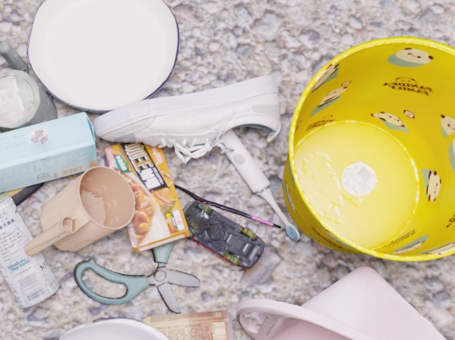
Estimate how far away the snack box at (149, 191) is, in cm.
94.3
